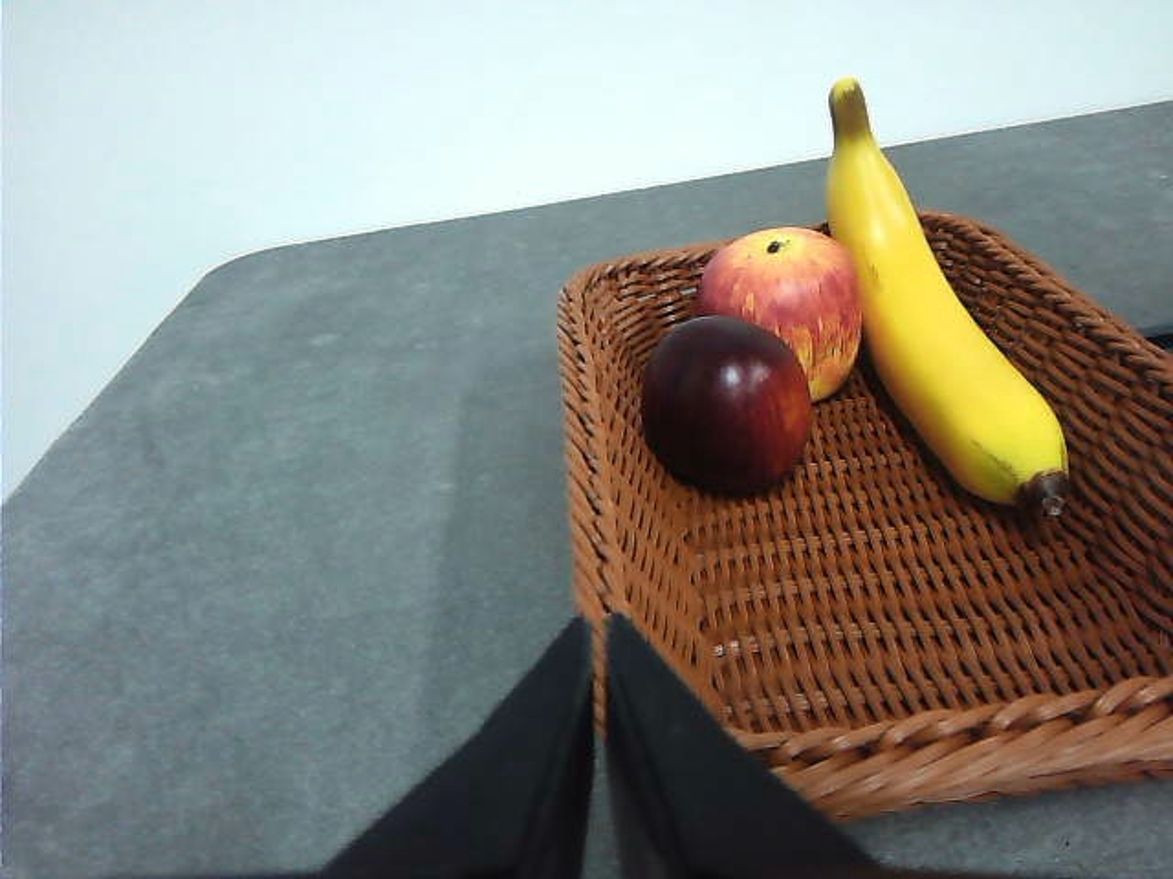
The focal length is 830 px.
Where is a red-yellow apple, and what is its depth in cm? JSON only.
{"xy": [783, 279], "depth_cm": 32.9}
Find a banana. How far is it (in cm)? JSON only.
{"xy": [983, 420], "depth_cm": 28.4}
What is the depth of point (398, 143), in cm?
66.8
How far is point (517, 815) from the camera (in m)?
0.07
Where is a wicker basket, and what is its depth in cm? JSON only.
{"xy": [909, 641], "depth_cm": 25.6}
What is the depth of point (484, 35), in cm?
63.2
